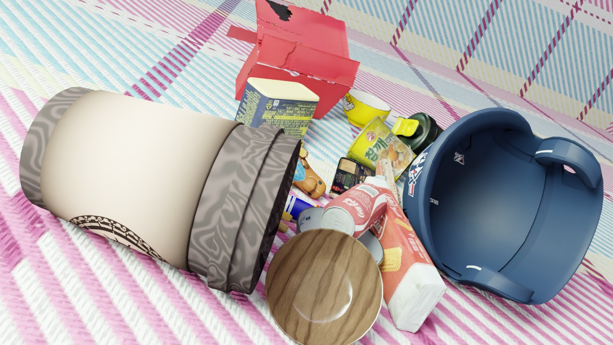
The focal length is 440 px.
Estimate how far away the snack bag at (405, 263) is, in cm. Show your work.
Edges: (365, 178), (426, 319)
Actual size ≈ 19.9 cm
Size in pixels = √((426 − 365)² + (319 − 178)²) = 154 px
Depth = focal length × actual size ÷ size in pixels = 440 × 19.9 ÷ 154 = 56.9 cm
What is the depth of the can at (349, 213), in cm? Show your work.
Edges: (328, 228), (380, 187)
Actual size ≈ 8.0 cm
Size in pixels = √((380 − 328)² + (228 − 187)²) = 66 px
Depth = focal length × actual size ÷ size in pixels = 440 × 8.0 ÷ 66 = 53.3 cm
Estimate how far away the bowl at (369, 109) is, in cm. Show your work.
Edges: (342, 98), (385, 119)
Actual size ≈ 11.5 cm
Size in pixels = √((385 − 342)² + (119 − 98)²) = 48 px
Depth = focal length × actual size ÷ size in pixels = 440 × 11.5 ÷ 48 = 105.4 cm
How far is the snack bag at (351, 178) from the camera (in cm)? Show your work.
Edges: (328, 195), (374, 170)
Actual size ≈ 8.9 cm
Size in pixels = √((374 − 328)² + (195 − 170)²) = 52 px
Depth = focal length × actual size ÷ size in pixels = 440 × 8.9 ÷ 52 = 75.3 cm
